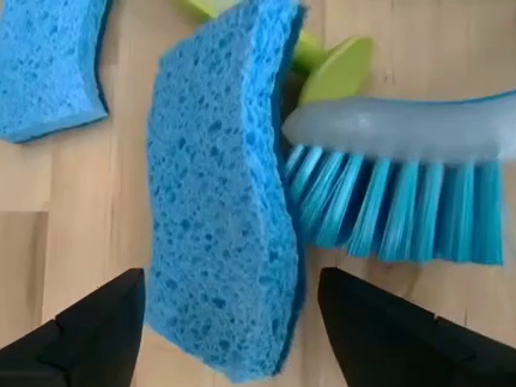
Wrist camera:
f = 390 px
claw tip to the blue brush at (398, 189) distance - 5.0 centimetres
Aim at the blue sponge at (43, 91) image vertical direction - up
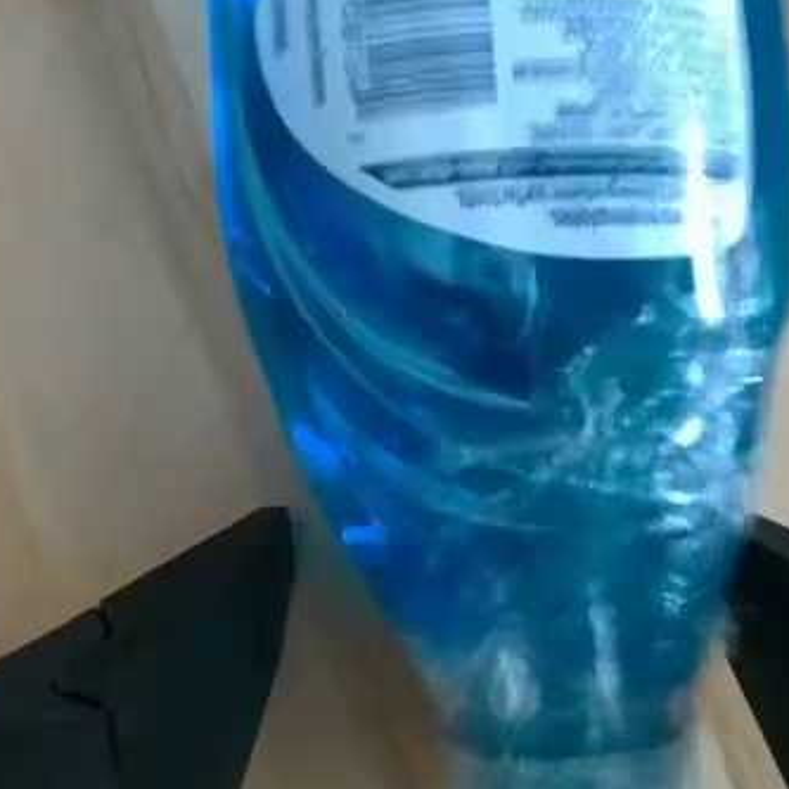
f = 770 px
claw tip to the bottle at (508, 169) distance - 5.2 centimetres
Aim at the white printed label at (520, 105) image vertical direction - up
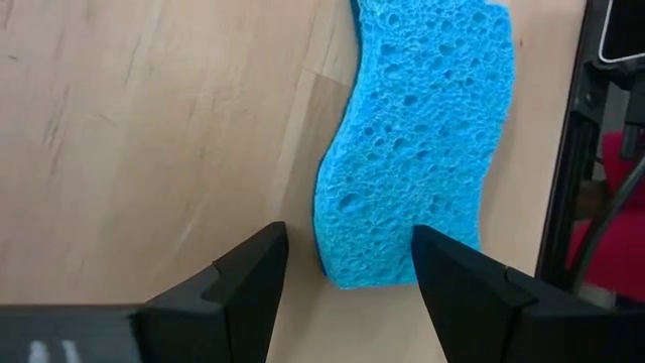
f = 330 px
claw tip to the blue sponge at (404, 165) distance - 3.0 centimetres
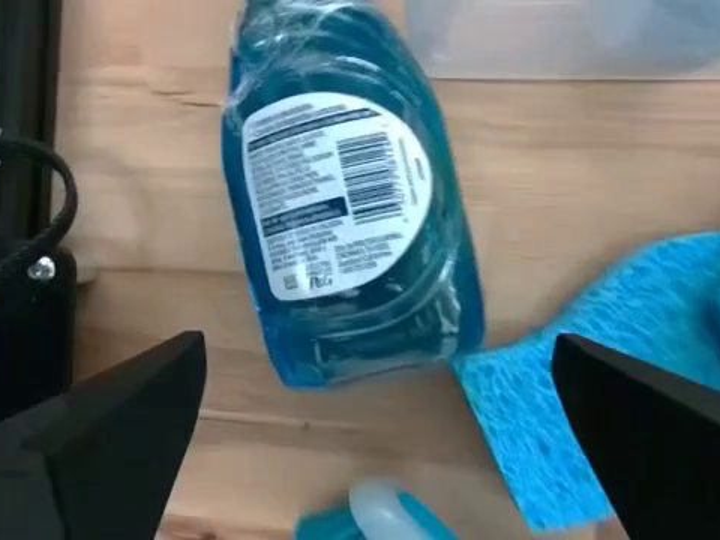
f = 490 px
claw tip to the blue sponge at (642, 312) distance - 10.0 centimetres
